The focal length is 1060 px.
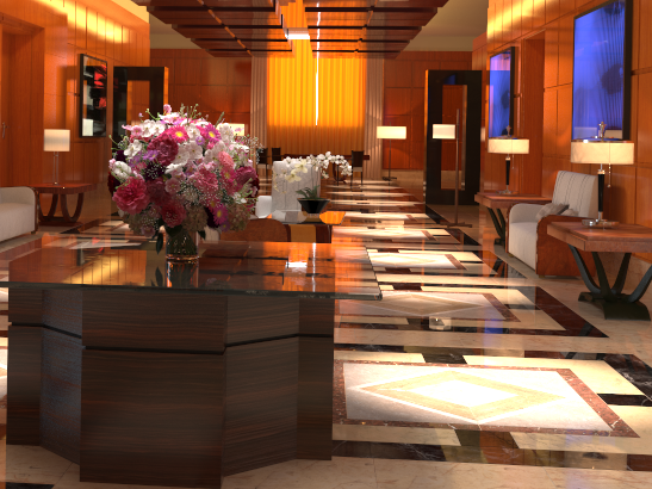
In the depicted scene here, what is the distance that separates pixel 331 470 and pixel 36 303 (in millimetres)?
1337

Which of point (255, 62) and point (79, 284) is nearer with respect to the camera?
point (79, 284)

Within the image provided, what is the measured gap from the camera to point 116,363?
384 centimetres

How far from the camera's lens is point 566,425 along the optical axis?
4.97 m

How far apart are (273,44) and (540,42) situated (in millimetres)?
10020

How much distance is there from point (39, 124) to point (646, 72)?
892 centimetres

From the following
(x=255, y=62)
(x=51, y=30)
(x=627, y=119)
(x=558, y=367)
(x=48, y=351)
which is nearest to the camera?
(x=48, y=351)

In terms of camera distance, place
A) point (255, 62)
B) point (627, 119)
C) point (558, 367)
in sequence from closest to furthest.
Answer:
point (558, 367) → point (627, 119) → point (255, 62)

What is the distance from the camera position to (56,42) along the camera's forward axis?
1544cm

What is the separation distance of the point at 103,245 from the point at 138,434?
4.22ft

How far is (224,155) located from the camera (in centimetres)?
426

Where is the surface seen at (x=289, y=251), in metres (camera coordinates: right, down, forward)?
(-0.17, 0.03, 4.87)

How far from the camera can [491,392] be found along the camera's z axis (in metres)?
5.51

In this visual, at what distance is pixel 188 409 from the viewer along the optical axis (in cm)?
386

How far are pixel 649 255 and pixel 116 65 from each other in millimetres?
13957

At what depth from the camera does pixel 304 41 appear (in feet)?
101

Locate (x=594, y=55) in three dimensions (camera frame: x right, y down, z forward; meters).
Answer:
(2.64, -1.88, 10.64)

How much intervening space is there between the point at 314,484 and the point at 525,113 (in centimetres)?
1159

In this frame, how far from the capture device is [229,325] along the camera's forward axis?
13.0 feet

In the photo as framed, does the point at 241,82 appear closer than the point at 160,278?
No

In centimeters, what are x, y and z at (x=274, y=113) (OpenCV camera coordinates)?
(-151, -387, 3116)

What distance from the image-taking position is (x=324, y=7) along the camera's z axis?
56.5 ft

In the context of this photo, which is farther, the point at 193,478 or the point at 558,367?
the point at 558,367
